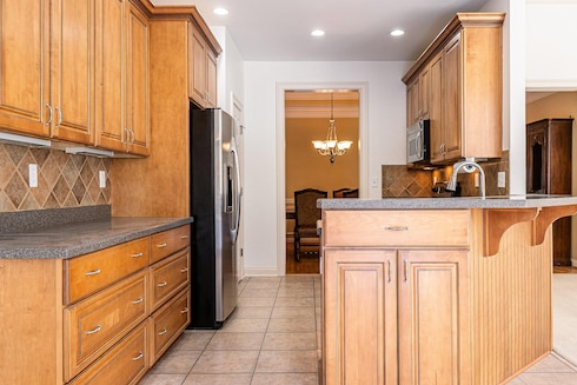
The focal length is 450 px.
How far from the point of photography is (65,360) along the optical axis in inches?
62.8

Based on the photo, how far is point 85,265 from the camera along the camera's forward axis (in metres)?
1.73

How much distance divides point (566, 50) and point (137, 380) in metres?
4.95

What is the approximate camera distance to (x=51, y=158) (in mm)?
2617

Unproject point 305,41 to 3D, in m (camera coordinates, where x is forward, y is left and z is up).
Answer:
(4.79, -0.19, 1.60)

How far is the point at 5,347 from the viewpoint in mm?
1582

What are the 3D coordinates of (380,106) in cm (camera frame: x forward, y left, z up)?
(547, -114, 105)

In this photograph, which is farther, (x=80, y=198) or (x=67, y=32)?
(x=80, y=198)

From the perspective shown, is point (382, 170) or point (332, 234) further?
point (382, 170)

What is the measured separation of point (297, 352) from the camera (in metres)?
2.83

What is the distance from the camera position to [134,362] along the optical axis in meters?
2.24

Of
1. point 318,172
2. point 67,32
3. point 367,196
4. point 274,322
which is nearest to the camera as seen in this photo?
point 67,32

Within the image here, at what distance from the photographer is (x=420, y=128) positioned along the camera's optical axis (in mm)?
4459

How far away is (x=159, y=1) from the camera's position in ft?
12.9

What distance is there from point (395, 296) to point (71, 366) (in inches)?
50.3

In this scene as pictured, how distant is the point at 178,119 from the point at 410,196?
314cm

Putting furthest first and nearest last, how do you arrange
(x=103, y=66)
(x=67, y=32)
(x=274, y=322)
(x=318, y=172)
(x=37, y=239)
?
1. (x=318, y=172)
2. (x=274, y=322)
3. (x=103, y=66)
4. (x=67, y=32)
5. (x=37, y=239)

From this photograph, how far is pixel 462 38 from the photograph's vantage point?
3.53 metres

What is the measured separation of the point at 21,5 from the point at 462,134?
3.01 m

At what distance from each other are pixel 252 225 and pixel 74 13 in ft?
11.3

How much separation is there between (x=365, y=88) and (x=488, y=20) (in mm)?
2078

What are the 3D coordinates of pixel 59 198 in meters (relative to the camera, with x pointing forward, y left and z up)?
(2.68, 1.34, -0.04)

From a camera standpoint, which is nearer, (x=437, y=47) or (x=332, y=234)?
(x=332, y=234)
